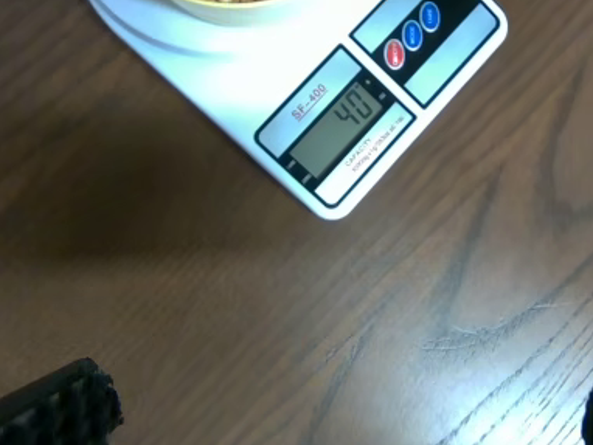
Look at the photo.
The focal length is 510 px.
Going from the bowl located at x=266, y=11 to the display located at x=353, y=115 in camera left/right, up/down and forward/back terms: 1.5 in right, 1.6 in down and 1.4 in forward.
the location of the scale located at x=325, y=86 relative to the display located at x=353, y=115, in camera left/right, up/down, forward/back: 0.6 in left, 0.6 in up and 0.1 in back
